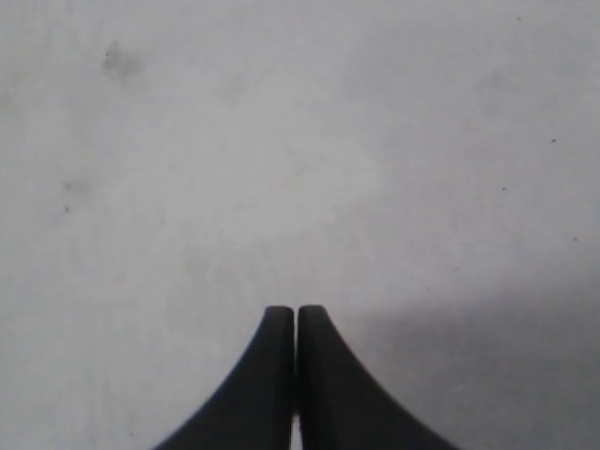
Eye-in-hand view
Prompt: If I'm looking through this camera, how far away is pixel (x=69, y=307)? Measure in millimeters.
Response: 192

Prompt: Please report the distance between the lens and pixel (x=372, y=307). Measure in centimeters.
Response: 17

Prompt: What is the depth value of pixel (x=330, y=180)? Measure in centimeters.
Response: 19

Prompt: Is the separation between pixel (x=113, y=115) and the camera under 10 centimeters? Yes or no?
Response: No

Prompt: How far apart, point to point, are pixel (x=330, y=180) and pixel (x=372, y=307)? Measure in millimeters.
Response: 51

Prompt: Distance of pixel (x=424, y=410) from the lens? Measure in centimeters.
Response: 16

